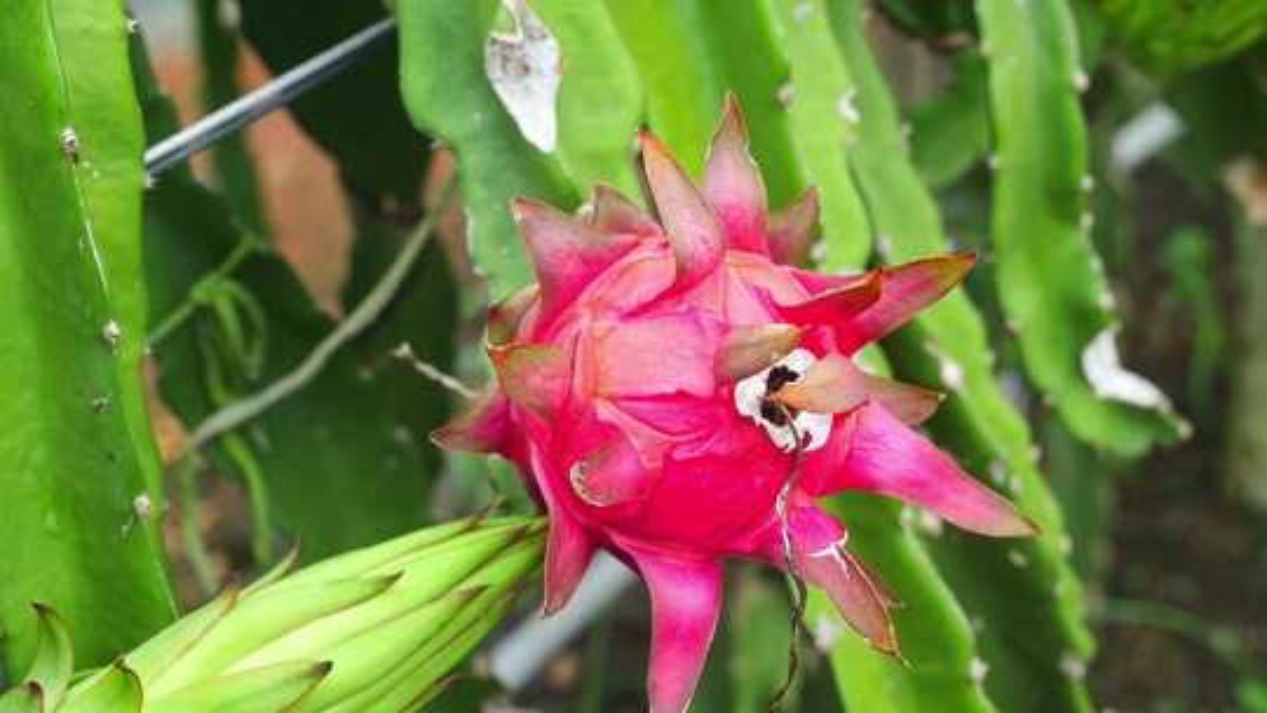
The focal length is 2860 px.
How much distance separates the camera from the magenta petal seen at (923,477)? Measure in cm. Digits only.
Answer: 62.2
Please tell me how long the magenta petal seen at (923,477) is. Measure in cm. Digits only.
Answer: 4.5
